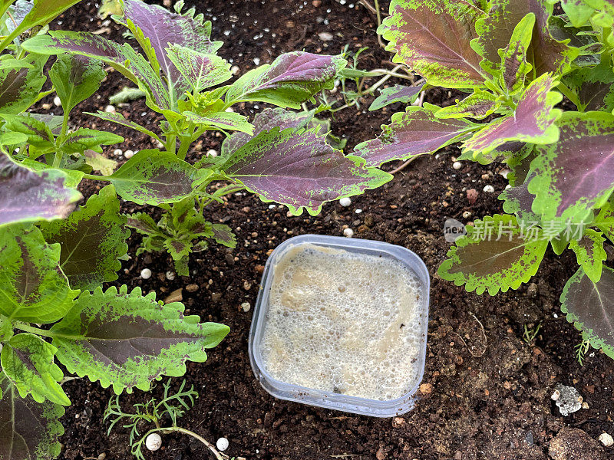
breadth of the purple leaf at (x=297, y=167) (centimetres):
4.7
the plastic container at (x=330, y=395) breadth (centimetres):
12.0
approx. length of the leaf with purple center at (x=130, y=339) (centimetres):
9.3
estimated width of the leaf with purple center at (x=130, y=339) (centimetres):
5.7
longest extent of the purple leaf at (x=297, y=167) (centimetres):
9.6
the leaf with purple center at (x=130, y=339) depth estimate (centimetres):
46.1
